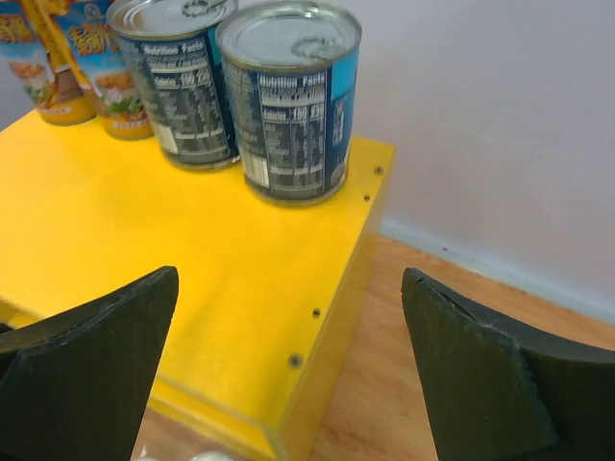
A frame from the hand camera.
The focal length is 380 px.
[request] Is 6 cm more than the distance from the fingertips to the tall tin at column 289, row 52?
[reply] no
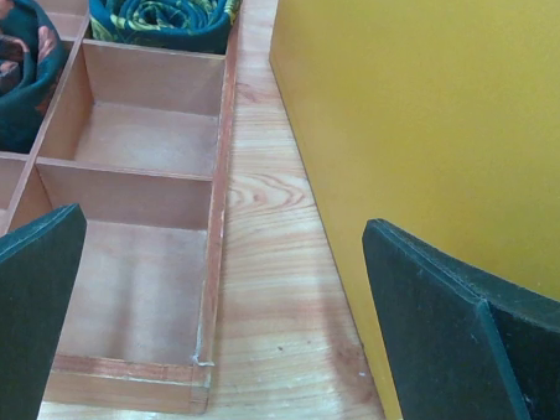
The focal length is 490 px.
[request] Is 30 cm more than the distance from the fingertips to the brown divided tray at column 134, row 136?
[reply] yes
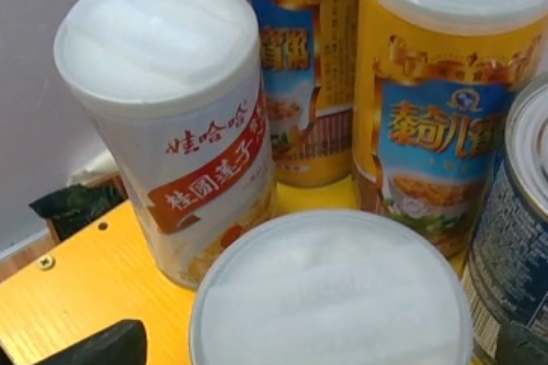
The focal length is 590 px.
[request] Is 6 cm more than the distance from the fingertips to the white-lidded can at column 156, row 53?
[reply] no
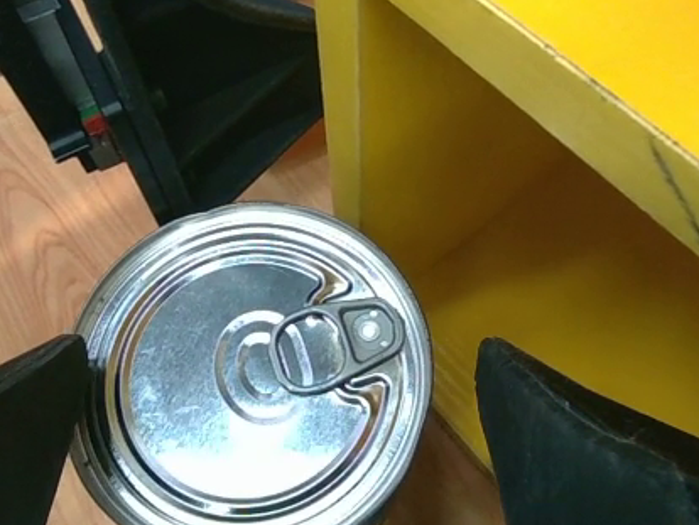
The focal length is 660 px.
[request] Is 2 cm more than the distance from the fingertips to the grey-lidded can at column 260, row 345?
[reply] yes
